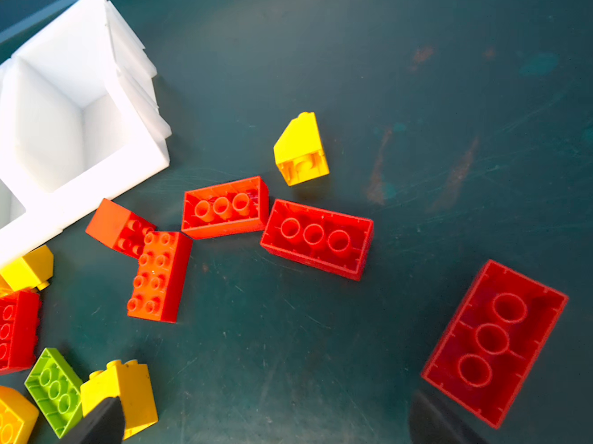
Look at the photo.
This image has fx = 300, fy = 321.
Q1. If the green brick seen at (52,384) were pushed to the left in the image, would it end up nearer the photo's centre?
A1. No.

Q2. A gripper starting at the camera moves straight at a fixed speed. Which of the green brick seen at (52,384) or the red lego seen at (510,310) takes more time to reach?
A2. The green brick.

Q3. Which side of the red lego seen at (510,310) would I tap, left or right as seen in the image, to move it closer to the yellow brick seen at (299,154)?
A3. Right.

Q4. Does a band rising from the image's bottom edge touch the yellow brick seen at (299,154) before it touches the green brick seen at (52,384)?
A4. No.

Q5. With a dark bar growing down from the image's top, would the yellow brick seen at (299,154) stay uncovered longer than the red lego seen at (510,310)?
A5. No.

Q6. After trading the spots of the yellow brick seen at (299,154) and the red lego seen at (510,310), which way would the red lego seen at (510,310) have moved in the picture, right or left?
A6. Left.

